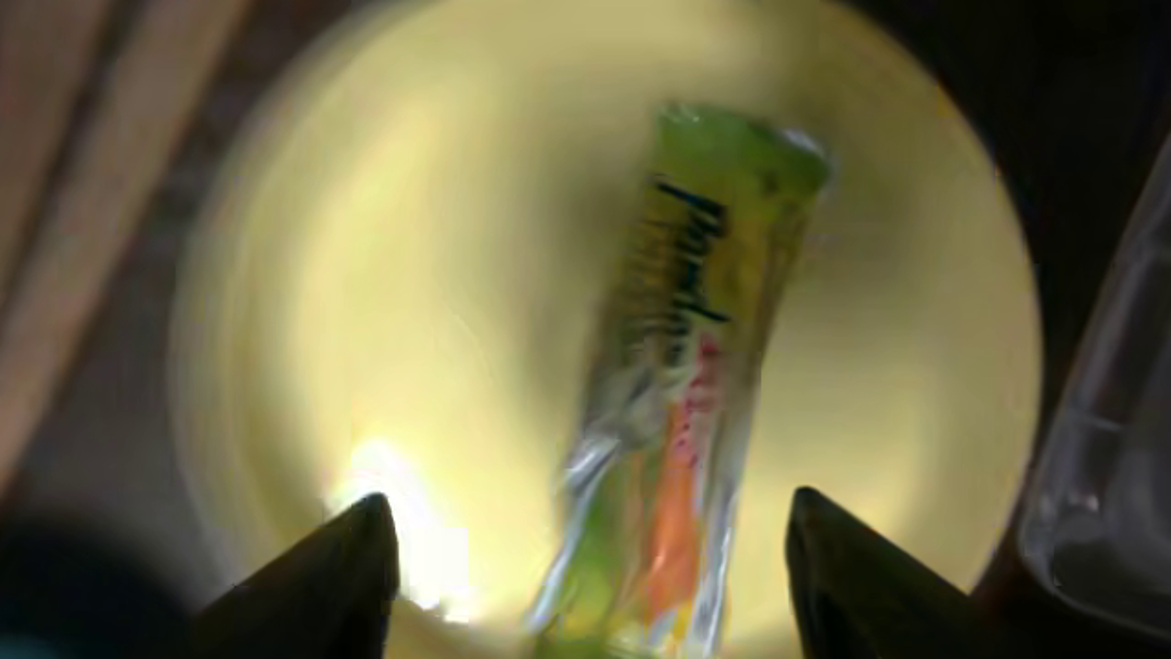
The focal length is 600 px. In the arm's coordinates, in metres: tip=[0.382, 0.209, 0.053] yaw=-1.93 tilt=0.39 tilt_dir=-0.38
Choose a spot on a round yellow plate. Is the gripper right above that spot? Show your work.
Round yellow plate: pixel (366, 275)
Where the gripper would land: (578, 459)
Error right in the picture: about -0.054 m
Error up in the picture: about 0.046 m
Picture right, in the arm's axes = (cos(yaw), sin(yaw)) = (cos(-1.93), sin(-1.93)) = (-0.352, -0.936)
Picture up, in the arm's axes = (-sin(yaw), cos(yaw)) = (0.936, -0.352)
Move = error right * picture right + error up * picture up = -0.054 * (-0.352, -0.936) + 0.046 * (0.936, -0.352) = (0.062, 0.034) m
New position = tip + move = (0.382, 0.209) + (0.062, 0.034) = (0.444, 0.243) m
Distance to move = sqrt(0.062^2 + 0.034^2) = 0.071 m
Lined up (within 0.02 m)? 0.071 >= 0.02, so no
